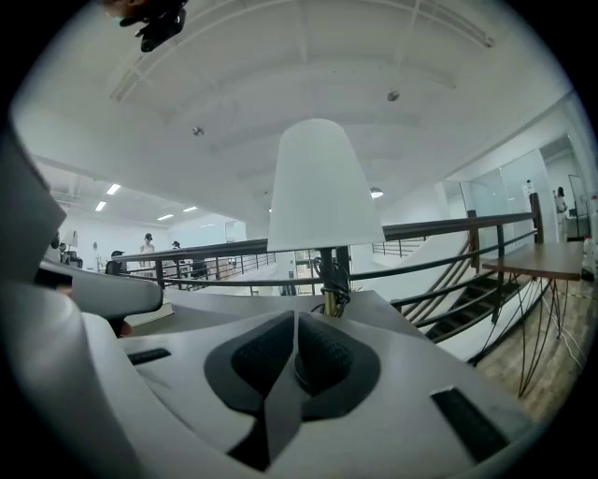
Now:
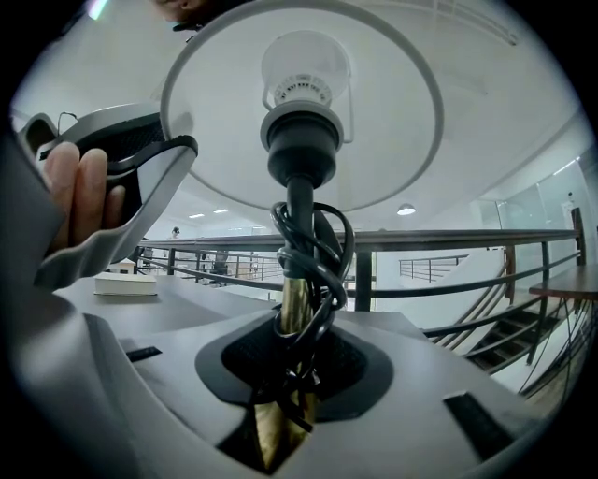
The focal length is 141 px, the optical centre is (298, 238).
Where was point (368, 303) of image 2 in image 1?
[349, 286]
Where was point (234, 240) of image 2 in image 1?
[226, 247]
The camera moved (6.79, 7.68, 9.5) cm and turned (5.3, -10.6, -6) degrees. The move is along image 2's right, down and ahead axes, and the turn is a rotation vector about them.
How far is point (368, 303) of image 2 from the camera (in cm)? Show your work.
In image 1: (349, 286)
Lens distortion: too large to triangulate
Depth by eye: about 46.2 cm
